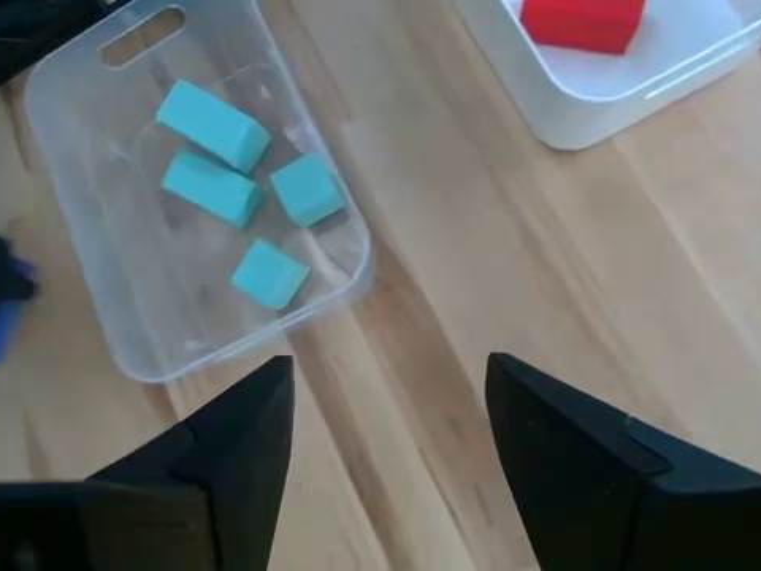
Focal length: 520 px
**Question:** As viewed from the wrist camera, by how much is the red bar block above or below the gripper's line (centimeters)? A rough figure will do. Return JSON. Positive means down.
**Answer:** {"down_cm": -9}

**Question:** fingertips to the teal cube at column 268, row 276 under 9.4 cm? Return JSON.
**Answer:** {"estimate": false}

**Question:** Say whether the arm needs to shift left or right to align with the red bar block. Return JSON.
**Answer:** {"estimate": "right"}

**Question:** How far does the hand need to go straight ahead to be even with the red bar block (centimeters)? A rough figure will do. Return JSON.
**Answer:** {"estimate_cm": 22}

